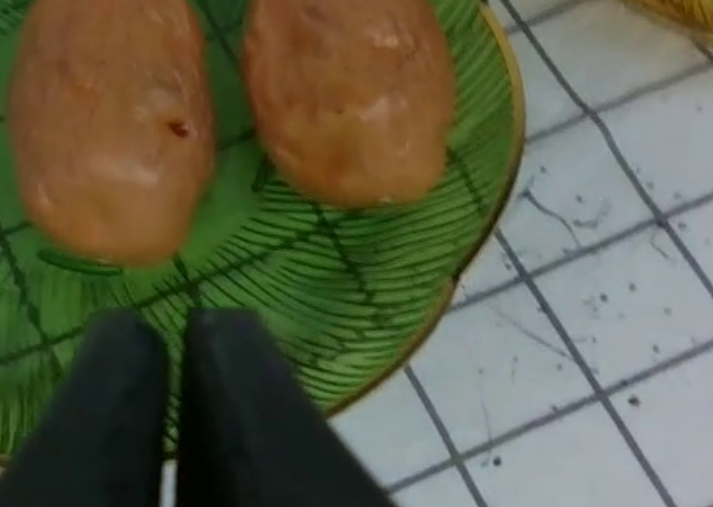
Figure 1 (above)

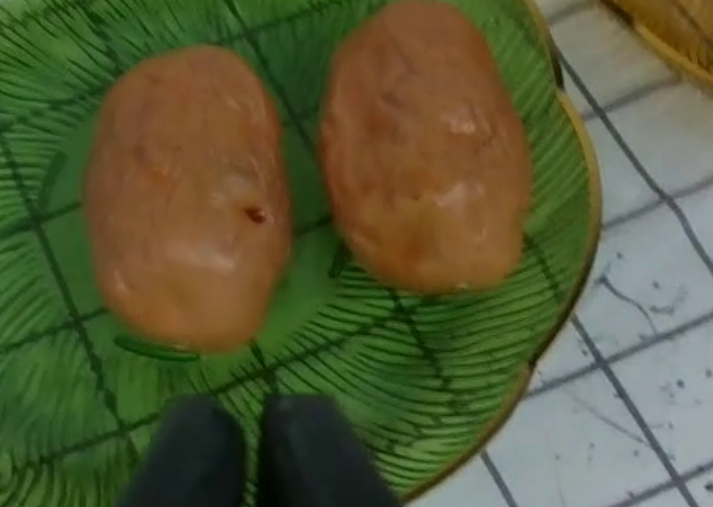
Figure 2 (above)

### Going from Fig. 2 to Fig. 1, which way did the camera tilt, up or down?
down

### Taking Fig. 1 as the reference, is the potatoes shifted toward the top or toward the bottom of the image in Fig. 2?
toward the bottom

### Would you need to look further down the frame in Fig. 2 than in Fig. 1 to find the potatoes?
yes

